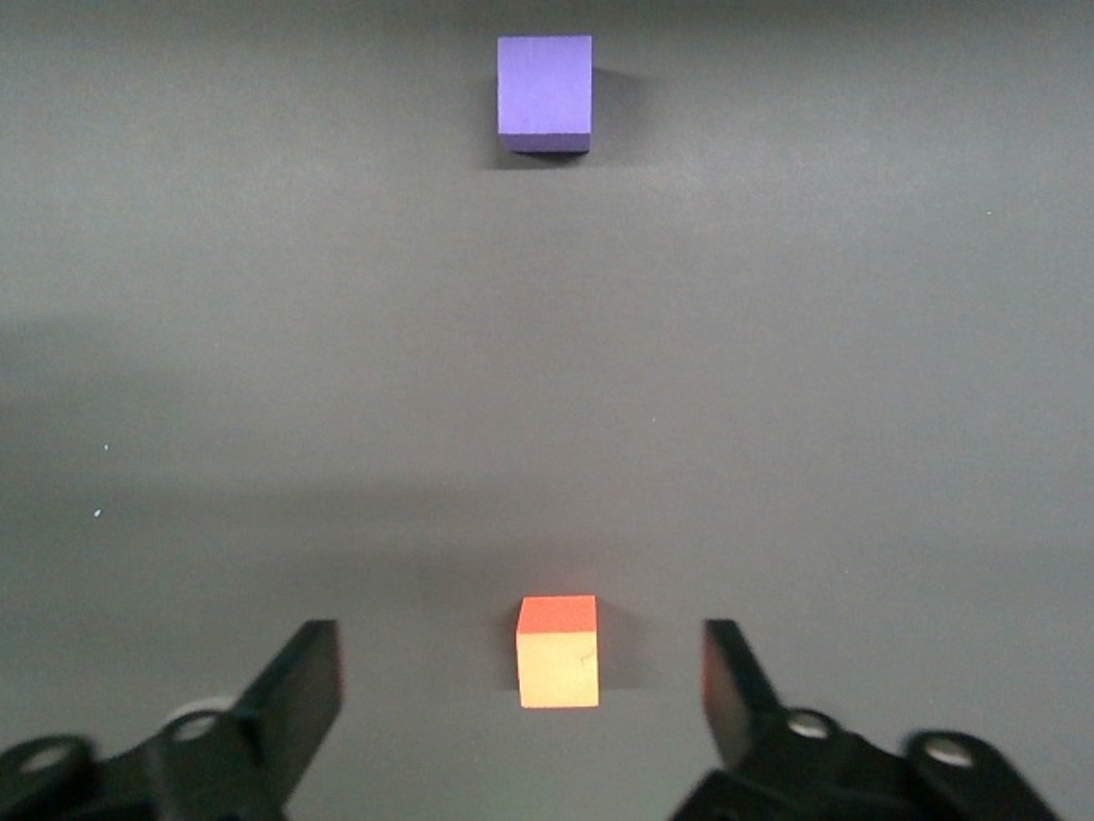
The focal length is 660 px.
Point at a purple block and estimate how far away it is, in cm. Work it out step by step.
Position in the image: (544, 72)
Edge pixels: (498, 94), (590, 94)
Apparent span = 590 - 498 = 92 px
True span ≈ 5.9 cm
Distance from the camera = focal length × true span / apparent span = 660 × 5.9 / 92 = 42.3 cm
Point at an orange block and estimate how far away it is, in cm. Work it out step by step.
Position in the image: (556, 625)
Edge pixels: (557, 597), (557, 707)
Apparent span = 707 - 597 = 110 px
True span ≈ 8.2 cm
Distance from the camera = focal length × true span / apparent span = 660 × 8.2 / 110 = 49.2 cm
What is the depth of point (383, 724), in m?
0.58
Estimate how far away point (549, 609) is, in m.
0.53
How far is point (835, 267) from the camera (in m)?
0.49
